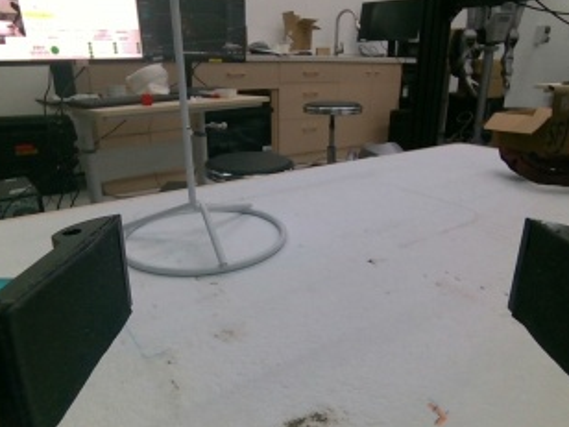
Input: Along the viewing direction, how far away is the bare cover seen at <368, 302>? Give it in metres. Number only.
Output: 0.24
Input: whats closer to the camera pixel <61, 78> or pixel <161, 154>
Output: pixel <61, 78>
Input: pixel <494, 47> further than 5 metres from cam
Output: no
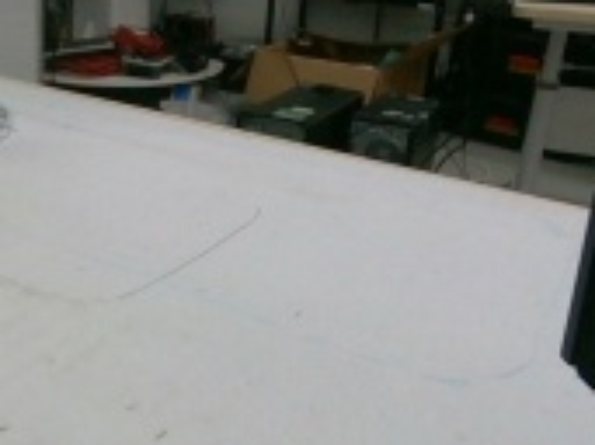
Input: Along the viewing direction, how far away is pixel <342, 81>? Give it in metres. Number only.
Output: 2.61
Input: whats closer to the camera pixel <140, 307> or pixel <283, 443>
Output: pixel <283, 443>
Input: pixel <304, 151> further than 0.33 metres from cam
Output: yes
